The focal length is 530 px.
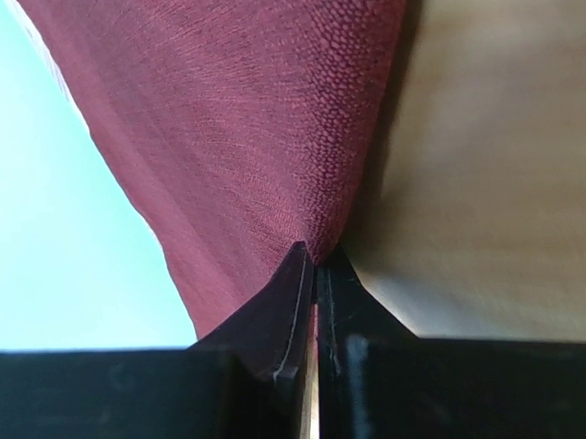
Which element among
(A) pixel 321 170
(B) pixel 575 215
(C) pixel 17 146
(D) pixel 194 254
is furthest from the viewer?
(C) pixel 17 146

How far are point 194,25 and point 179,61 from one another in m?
0.024

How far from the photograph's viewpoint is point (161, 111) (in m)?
0.204

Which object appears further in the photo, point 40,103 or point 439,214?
point 40,103

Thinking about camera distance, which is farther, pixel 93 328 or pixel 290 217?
pixel 93 328

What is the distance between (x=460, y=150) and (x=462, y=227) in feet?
0.051

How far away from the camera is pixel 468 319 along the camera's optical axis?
0.335ft

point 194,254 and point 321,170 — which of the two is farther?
point 194,254

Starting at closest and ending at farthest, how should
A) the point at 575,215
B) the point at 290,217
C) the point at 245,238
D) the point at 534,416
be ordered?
the point at 534,416, the point at 575,215, the point at 290,217, the point at 245,238

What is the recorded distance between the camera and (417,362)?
34mm

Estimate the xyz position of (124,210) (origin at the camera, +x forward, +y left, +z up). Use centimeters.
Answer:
(55.9, 17.6, 0.9)

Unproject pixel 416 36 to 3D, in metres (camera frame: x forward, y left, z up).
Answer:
(0.072, -0.017, 0.026)

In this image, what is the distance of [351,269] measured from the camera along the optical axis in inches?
4.83

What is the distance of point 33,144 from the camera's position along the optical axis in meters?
0.538

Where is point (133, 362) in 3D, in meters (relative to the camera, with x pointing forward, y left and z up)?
(0.035, 0.010, -0.009)

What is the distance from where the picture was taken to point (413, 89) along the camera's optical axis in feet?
0.259

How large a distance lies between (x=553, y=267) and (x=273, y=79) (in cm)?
6.8

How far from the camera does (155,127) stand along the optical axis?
223 millimetres

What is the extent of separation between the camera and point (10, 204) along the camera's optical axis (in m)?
0.533

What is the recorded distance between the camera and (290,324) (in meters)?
0.090

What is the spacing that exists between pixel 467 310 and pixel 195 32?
3.77 inches

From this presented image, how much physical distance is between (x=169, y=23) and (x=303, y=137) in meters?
0.062

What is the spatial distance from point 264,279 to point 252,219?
0.131ft
